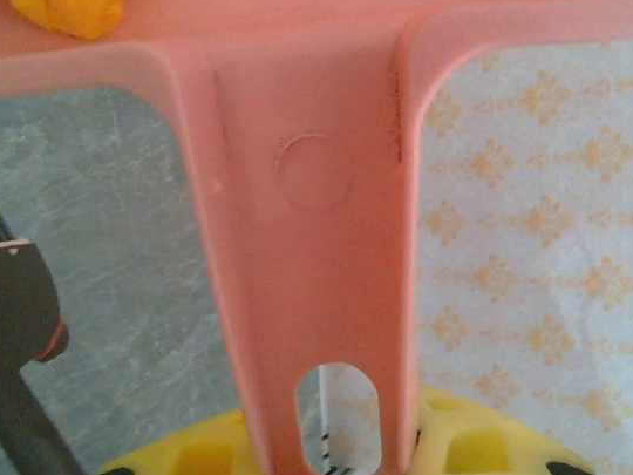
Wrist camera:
Operator: how about point [301, 113], is it farther than 3 centimeters from the camera
A) Yes
B) No
Robot: A
Operator: how about point [528, 192], is it farther than 30 centimeters from the camera
A) No
B) Yes
Robot: B
Operator: how about point [518, 284], is it farther than 100 centimeters from the camera
A) Yes
B) No
Robot: B
Operator: how about point [485, 404], is it farther than 40 centimeters from the camera
A) Yes
B) No
Robot: A
Operator: how about point [123, 355], is it farther than 23 centimeters from the camera
A) Yes
B) No
Robot: A
Operator: how about point [553, 222], is it farther than 26 centimeters from the camera
A) Yes
B) No
Robot: A
